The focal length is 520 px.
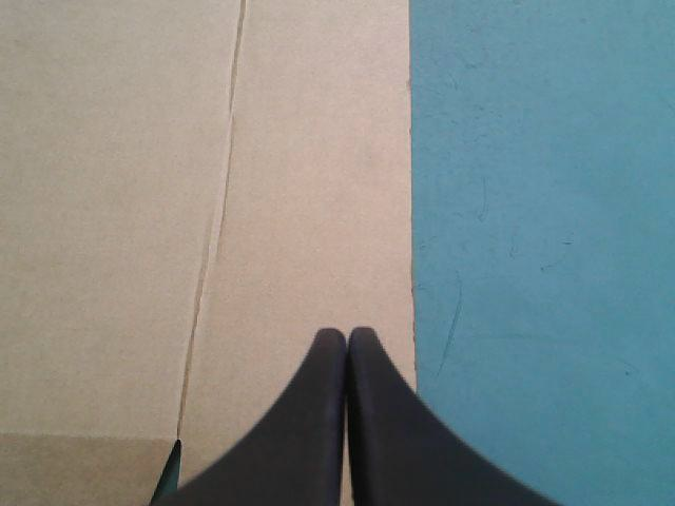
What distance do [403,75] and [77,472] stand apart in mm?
253

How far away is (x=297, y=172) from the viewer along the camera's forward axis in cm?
27.6

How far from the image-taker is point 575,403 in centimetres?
23.0

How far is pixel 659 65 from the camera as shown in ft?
0.986

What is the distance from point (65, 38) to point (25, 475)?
23.8 cm

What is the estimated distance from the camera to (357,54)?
30.7 cm

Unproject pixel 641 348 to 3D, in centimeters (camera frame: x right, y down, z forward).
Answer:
(13.9, 5.5, 23.9)

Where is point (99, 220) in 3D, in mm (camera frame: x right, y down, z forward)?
(-120, -4, 266)

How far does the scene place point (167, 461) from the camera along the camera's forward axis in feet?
0.726

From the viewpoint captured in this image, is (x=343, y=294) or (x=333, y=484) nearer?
(x=333, y=484)

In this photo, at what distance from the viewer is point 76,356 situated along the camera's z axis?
239 millimetres

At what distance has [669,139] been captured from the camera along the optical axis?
28.2 cm

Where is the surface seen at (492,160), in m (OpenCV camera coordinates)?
(0.083, -0.036, 0.278)

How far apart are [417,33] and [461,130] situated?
0.071 metres

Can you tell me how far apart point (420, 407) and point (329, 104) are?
9.10 inches

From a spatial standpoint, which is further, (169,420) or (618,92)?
(618,92)

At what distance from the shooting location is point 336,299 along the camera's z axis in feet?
0.816

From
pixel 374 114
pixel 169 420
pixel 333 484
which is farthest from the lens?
pixel 374 114

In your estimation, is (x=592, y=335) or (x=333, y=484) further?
(x=592, y=335)

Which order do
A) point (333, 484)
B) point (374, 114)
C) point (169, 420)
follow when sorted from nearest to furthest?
point (333, 484)
point (169, 420)
point (374, 114)

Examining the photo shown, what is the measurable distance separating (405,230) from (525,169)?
0.074m

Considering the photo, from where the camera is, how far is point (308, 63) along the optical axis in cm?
30.4

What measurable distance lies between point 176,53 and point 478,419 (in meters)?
0.255
